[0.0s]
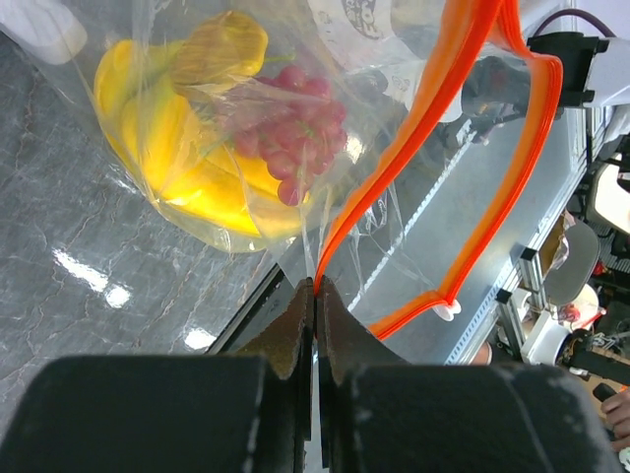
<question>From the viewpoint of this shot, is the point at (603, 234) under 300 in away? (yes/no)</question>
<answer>Yes.</answer>
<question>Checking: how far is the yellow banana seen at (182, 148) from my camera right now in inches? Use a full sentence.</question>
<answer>The range from the camera to the yellow banana seen at (182, 148) is 9.7 in.</answer>
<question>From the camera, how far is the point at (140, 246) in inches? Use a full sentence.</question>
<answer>The distance between the lens and the point at (140, 246) is 11.7 in.</answer>
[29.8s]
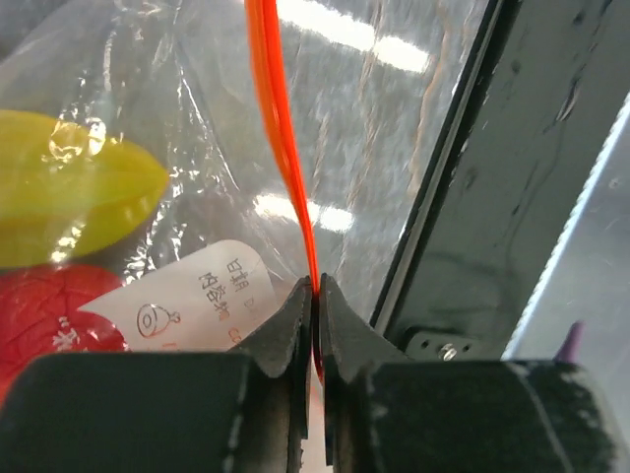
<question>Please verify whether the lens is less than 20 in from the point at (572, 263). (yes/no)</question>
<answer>Yes.</answer>
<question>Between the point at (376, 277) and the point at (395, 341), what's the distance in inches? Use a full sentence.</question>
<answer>As the crow flies, the point at (376, 277) to the point at (395, 341) is 2.3 in.</answer>
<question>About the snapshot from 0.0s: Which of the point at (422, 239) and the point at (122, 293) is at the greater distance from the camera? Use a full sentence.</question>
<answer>When the point at (422, 239) and the point at (122, 293) are compared by camera distance, the farther is the point at (422, 239).</answer>
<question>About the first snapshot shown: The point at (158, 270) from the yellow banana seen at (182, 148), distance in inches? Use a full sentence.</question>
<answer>The real-world distance between the point at (158, 270) and the yellow banana seen at (182, 148) is approximately 4.5 in.</answer>
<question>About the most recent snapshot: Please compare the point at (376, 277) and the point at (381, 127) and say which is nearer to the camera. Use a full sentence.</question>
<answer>Depth-wise, of the point at (376, 277) and the point at (381, 127), the nearer is the point at (381, 127).</answer>
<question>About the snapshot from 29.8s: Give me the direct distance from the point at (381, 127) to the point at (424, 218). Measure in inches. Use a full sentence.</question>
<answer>The segment joining the point at (381, 127) and the point at (424, 218) has a length of 2.7 in.</answer>
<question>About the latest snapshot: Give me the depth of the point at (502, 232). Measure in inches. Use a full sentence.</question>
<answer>The camera sees the point at (502, 232) at a depth of 11.0 in.</answer>
